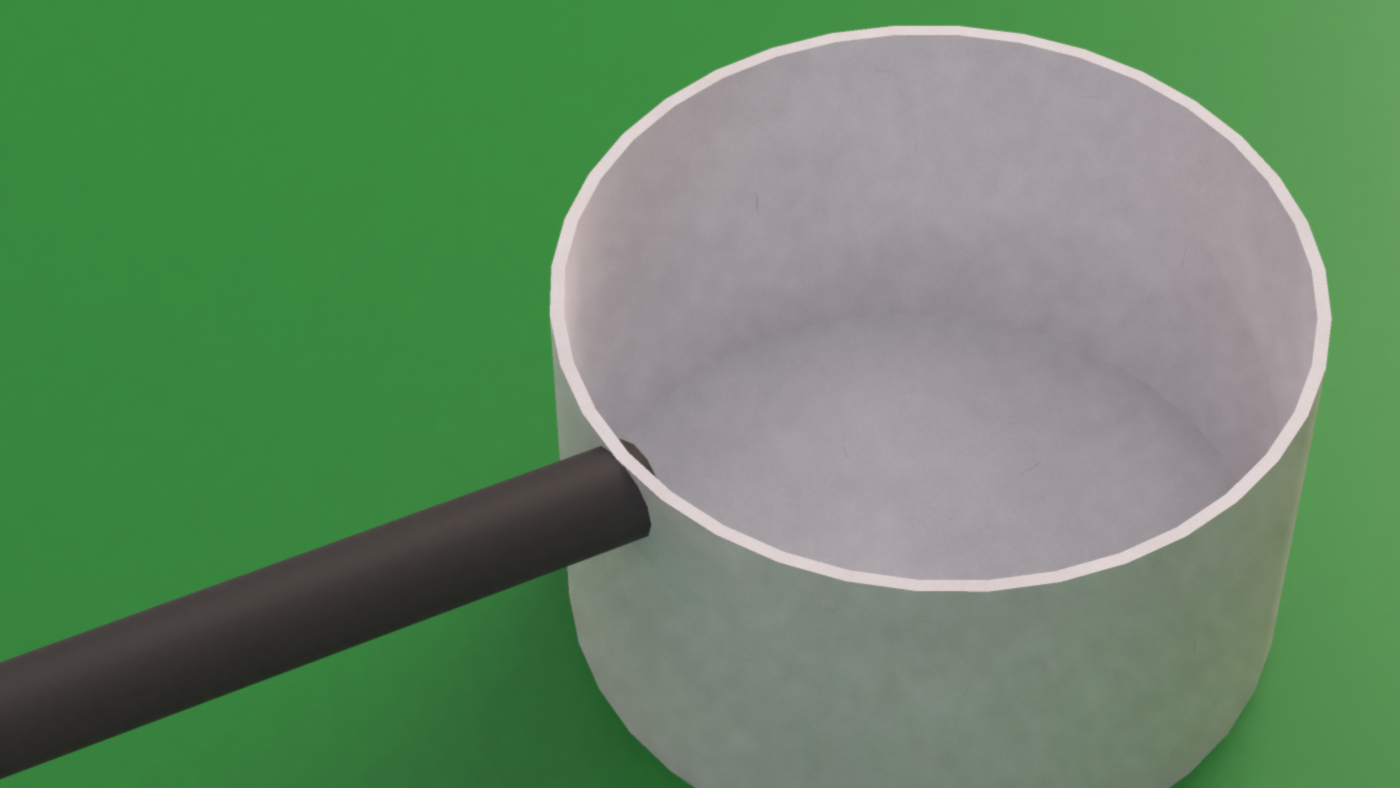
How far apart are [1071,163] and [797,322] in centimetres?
8.4

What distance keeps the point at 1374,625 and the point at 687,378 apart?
17.5 centimetres

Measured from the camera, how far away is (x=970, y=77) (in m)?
1.049

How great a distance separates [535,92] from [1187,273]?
0.644ft

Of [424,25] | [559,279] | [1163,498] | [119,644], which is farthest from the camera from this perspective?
[424,25]

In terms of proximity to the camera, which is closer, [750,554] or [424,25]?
[750,554]

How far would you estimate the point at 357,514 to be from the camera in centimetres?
106.8

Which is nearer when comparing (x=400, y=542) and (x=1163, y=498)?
(x=400, y=542)

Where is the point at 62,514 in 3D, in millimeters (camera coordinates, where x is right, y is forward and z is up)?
(-150, 1067, -28)

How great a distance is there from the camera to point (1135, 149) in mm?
1045

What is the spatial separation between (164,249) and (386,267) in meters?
0.056

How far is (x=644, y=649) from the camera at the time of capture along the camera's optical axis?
99.3cm

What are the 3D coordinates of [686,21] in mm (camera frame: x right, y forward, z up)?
(-4, 1182, 97)

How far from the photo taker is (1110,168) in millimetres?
1054

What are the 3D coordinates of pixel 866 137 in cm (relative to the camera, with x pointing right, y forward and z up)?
(3.9, 106.2, 6.0)

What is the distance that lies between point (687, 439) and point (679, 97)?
0.094 meters

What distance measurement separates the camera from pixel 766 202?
1.067m

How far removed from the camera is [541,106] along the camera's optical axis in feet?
3.808

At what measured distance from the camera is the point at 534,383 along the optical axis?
3.596ft

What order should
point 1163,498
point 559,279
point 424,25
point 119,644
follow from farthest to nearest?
point 424,25 → point 1163,498 → point 559,279 → point 119,644

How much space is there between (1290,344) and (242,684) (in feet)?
0.846

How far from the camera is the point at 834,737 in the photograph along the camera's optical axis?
97.2 cm

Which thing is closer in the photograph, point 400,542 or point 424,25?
point 400,542
